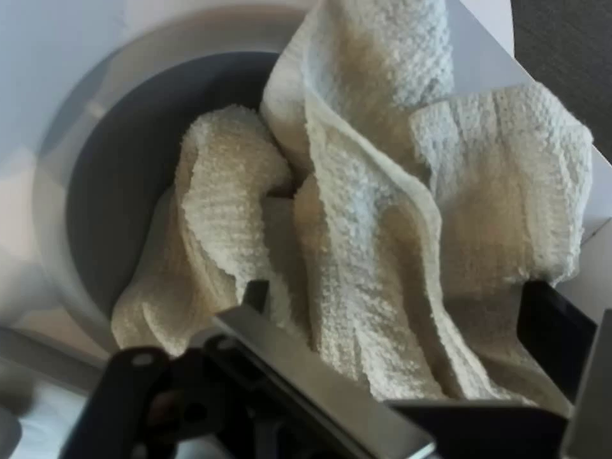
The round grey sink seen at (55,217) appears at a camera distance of 17.0 cm.
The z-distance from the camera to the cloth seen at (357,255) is 14.4 cm.
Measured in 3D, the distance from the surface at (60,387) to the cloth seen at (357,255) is 13.2 cm.
